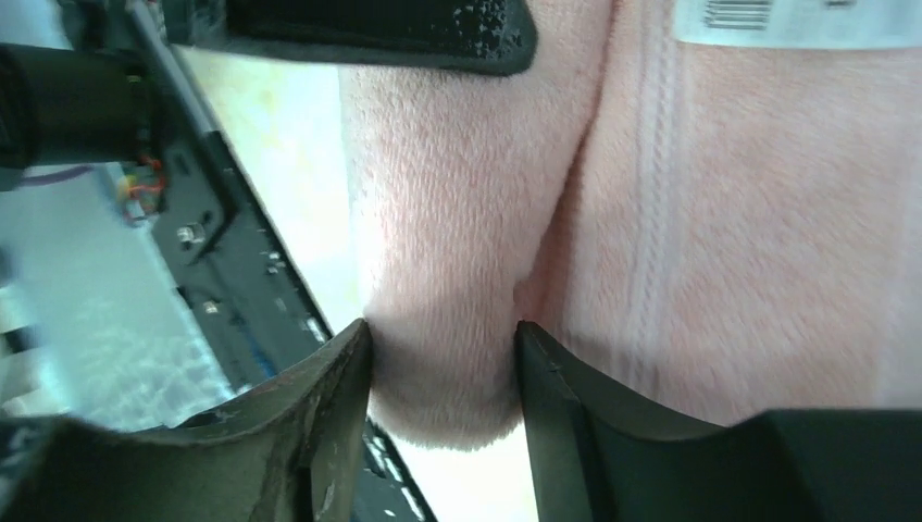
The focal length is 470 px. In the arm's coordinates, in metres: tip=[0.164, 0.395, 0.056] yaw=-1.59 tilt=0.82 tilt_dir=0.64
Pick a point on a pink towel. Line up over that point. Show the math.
Pink towel: pixel (651, 196)
Spot straight below the gripper: (449, 329)
Offset right in the picture ~ 0.052 m
Offset up in the picture ~ 0.043 m
Picture right, in the arm's axes = (cos(yaw), sin(yaw)) = (cos(-1.59), sin(-1.59)) = (-0.019, -1.000)
Picture up, in the arm's axes = (-sin(yaw), cos(yaw)) = (1.000, -0.019)
Move = offset right * picture right + offset up * picture up = 0.052 * (-0.019, -1.000) + 0.043 * (1.000, -0.019) = (0.042, -0.053) m
New position = tip + move = (0.164, 0.395) + (0.042, -0.053) = (0.206, 0.342) m
Length of the move = sqrt(0.042**2 + (-0.053)**2) = 0.068 m
Lined up already (within 0.02 m)? 0.068 >= 0.02, so no
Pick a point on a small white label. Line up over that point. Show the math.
Small white label: pixel (776, 24)
Spot straight below the gripper: (449, 329)
Offset right in the picture ~ 0.075 m
Offset up in the picture ~ 0.083 m
Picture right, in the arm's axes = (cos(yaw), sin(yaw)) = (cos(-1.59), sin(-1.59)) = (-0.019, -1.000)
Picture up, in the arm's axes = (-sin(yaw), cos(yaw)) = (1.000, -0.019)
Move = offset right * picture right + offset up * picture up = 0.075 * (-0.019, -1.000) + 0.083 * (1.000, -0.019) = (0.082, -0.077) m
New position = tip + move = (0.164, 0.395) + (0.082, -0.077) = (0.246, 0.318) m
Length of the move = sqrt(0.082**2 + (-0.077)**2) = 0.112 m
Lined up already (within 0.02 m)? 0.112 >= 0.02, so no
